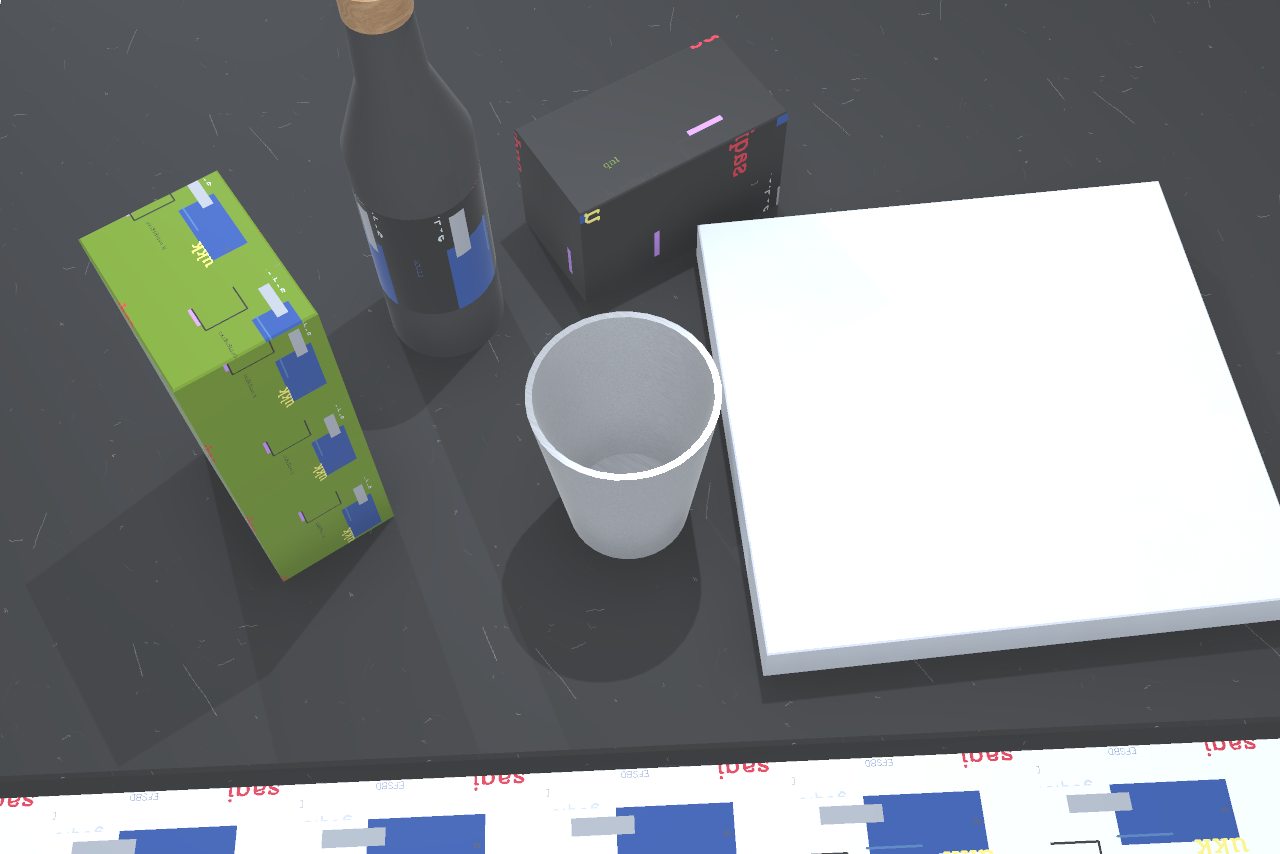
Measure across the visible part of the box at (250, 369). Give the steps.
Actual span: about 6.2 cm
Edge pixels: (180, 411), (322, 327)
Span in the image = sqrt((322 - 180)^2 + (411 - 327)^2) = 165 px
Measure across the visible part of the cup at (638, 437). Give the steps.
Actual span: about 8.0 cm
Edge pixels: (525, 402), (705, 458)
Span in the image = sqrt((705 - 525)^2 + (458 - 402)^2) = 189 px
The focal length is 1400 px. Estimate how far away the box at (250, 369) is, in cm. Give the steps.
Depth = focal length * actual span / span in the image = 1400 * 6.2 / 165 = 52.6 cm
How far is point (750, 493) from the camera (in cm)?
66.2
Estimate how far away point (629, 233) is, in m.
0.72
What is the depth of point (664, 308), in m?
0.75
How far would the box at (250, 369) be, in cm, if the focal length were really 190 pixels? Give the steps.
Depth = focal length * actual span / span in the image = 190 * 6.2 / 165 = 7.1 cm
